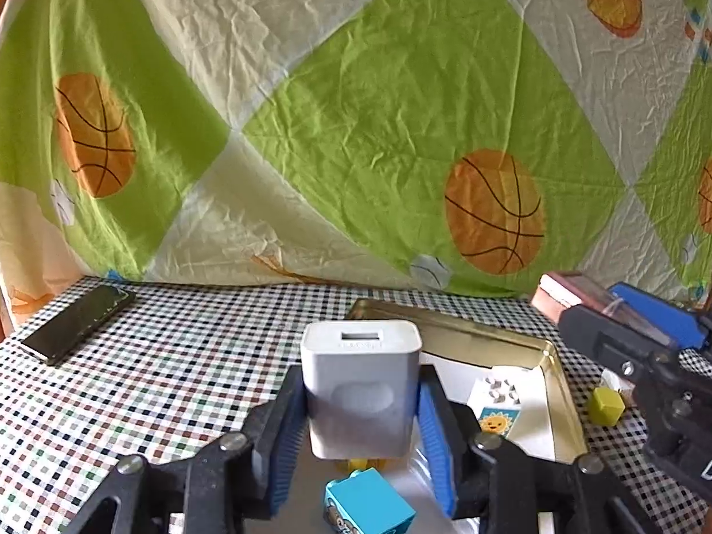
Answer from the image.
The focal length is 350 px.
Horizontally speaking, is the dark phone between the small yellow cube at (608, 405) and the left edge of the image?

yes

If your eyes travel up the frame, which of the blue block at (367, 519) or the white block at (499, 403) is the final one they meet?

the white block

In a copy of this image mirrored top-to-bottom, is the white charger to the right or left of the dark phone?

right

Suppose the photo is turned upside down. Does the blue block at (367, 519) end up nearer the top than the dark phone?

yes

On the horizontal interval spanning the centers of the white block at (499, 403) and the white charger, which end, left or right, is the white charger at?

left

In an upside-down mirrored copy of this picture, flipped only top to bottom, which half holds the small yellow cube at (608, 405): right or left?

right

